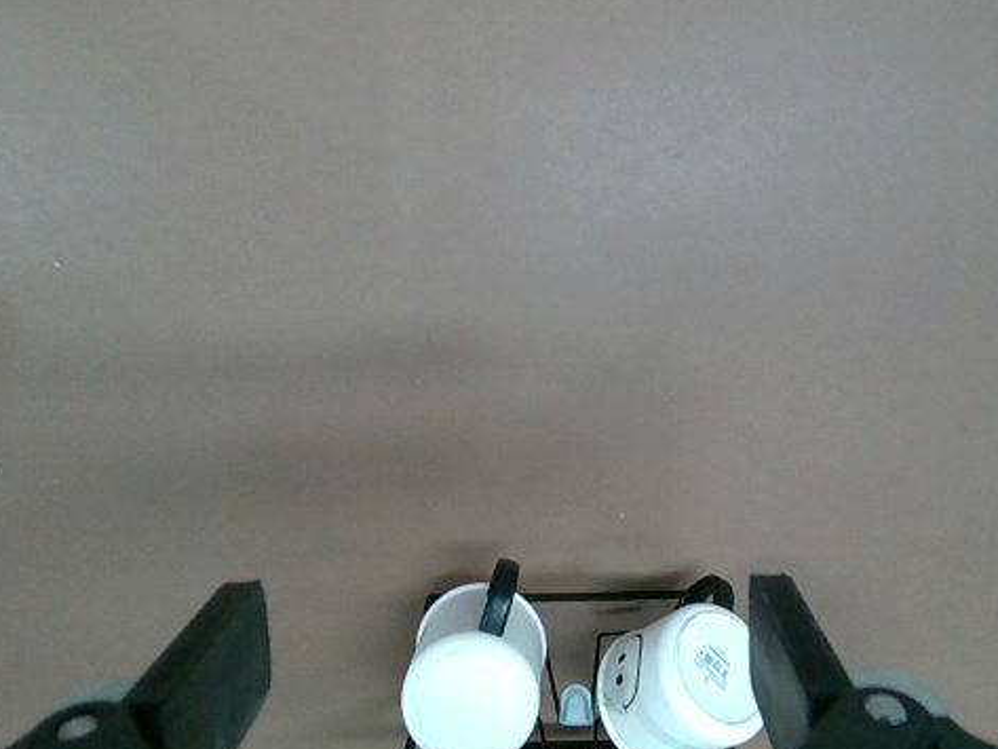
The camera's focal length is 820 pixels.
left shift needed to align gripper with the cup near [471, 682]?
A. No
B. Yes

B

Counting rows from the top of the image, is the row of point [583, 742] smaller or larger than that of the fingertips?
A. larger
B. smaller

A

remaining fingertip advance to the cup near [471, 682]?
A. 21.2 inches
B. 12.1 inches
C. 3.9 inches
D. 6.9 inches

B

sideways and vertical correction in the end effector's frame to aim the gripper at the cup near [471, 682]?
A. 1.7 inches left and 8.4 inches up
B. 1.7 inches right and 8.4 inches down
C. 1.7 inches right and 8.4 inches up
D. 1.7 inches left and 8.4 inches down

D

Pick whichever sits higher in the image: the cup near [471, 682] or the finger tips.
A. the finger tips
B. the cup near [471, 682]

A

